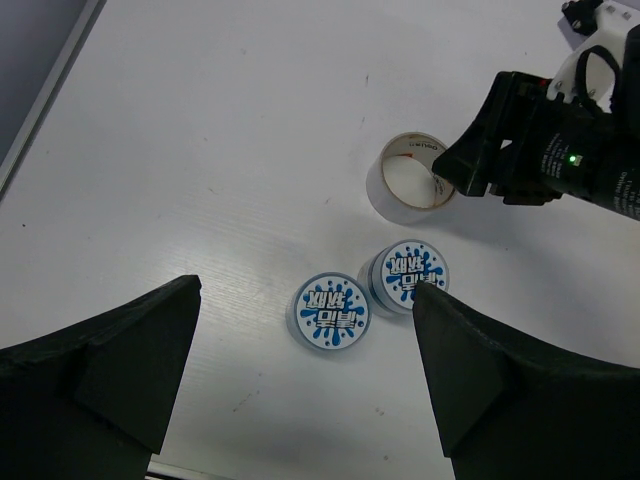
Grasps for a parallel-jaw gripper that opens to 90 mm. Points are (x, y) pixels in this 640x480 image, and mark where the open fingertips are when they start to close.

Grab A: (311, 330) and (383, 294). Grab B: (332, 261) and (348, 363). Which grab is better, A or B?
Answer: B

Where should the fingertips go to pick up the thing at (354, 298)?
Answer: [[312, 267], [340, 360]]

